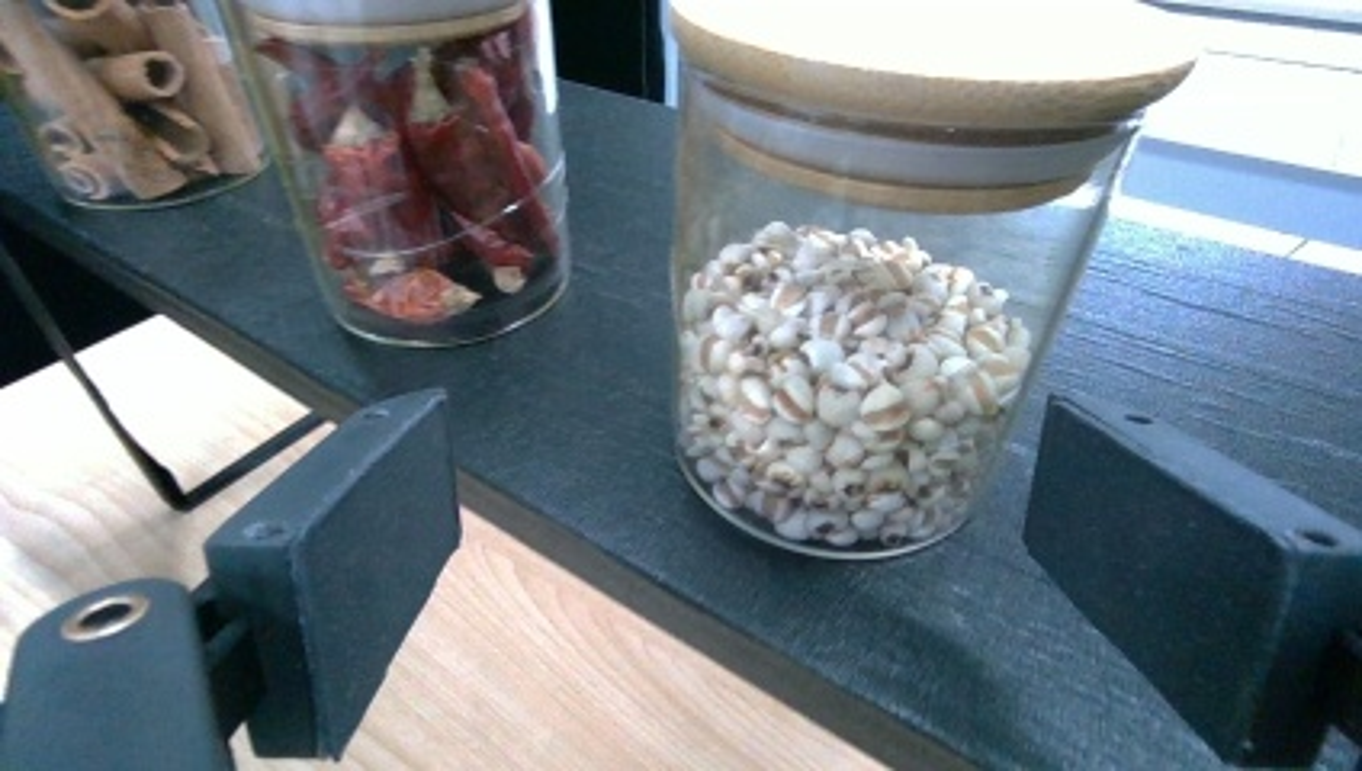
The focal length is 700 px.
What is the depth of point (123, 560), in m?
0.336
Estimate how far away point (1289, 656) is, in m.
0.060
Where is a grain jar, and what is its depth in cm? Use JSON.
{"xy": [868, 322], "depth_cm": 10.2}
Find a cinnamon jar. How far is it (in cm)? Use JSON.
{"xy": [126, 81], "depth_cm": 20.7}
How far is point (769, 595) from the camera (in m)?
0.121
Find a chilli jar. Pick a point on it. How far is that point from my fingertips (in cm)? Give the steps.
Where the fingertips would meet: at (735, 426), depth ≈ 11.2 cm
Chilli jar: at (428, 178), depth ≈ 15.3 cm
Forward = object depth - fingertip depth = 15.3 - 11.2 = 4.1 cm
Right of the fingertips ≈ -6.4 cm
Down from the fingertips ≈ -5.2 cm
Total distance = √(forward² + right² + down²) = √(4.1² + (-6.4)² + (-5.2)²) = 9.2 cm
